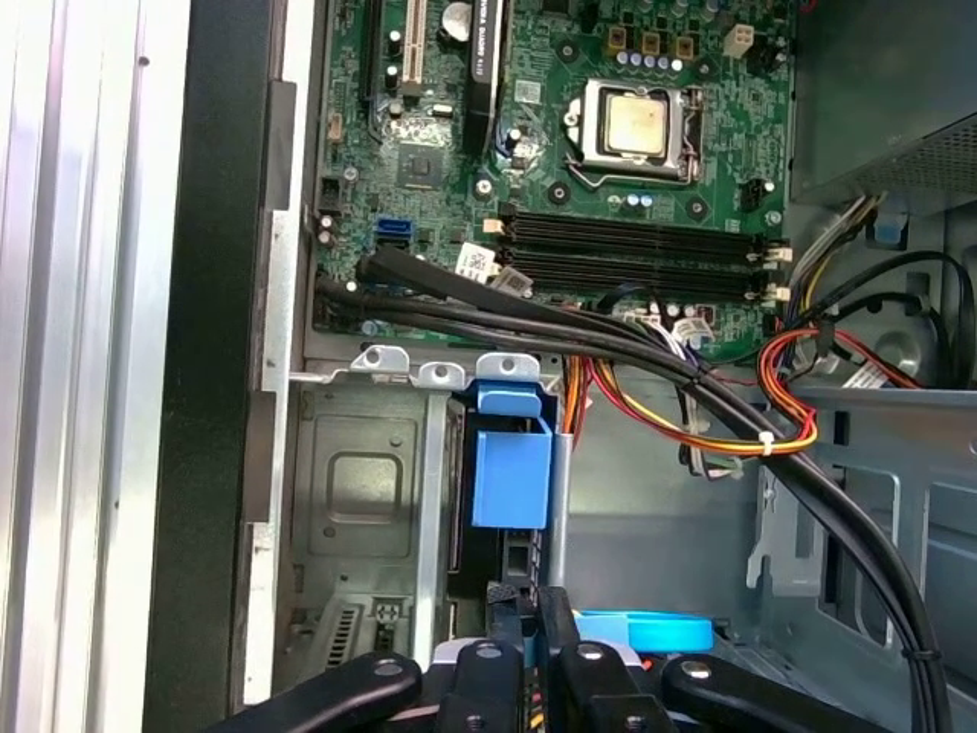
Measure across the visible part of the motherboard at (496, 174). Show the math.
Physical size ≈ 24.7 cm
Endpoints: (318, 171), (785, 180)
Size in pixels = sqrt((785 - 318)^2 + (180 - 171)^2) = 467 px
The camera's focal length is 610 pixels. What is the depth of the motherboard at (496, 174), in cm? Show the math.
Depth = focal length * physical size / size in pixels = 610 * 24.7 / 467 = 32.3 cm
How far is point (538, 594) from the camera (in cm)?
15.4
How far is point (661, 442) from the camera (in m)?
0.334
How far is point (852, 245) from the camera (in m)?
0.338
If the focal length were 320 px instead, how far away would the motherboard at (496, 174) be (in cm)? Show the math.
Depth = focal length * physical size / size in pixels = 320 * 24.7 / 467 = 16.9 cm
